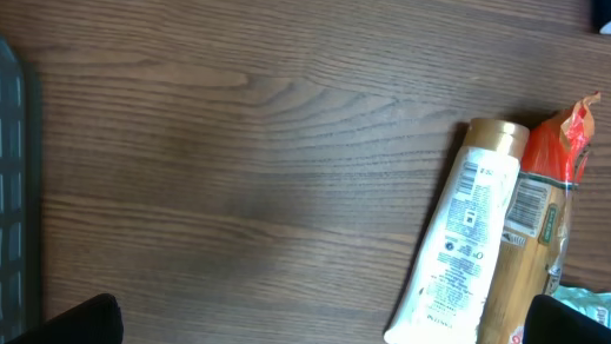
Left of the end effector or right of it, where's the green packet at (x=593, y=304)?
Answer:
right
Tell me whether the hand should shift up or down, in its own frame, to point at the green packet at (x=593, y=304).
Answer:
Down.
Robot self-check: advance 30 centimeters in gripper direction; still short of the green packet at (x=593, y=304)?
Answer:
No.
